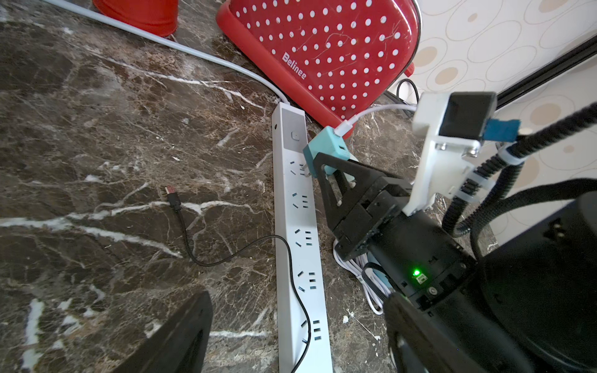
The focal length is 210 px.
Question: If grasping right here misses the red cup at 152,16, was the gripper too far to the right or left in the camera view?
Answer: right

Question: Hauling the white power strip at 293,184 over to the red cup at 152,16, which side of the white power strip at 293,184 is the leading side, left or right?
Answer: left

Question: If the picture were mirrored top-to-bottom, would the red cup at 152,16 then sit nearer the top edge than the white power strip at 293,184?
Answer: no

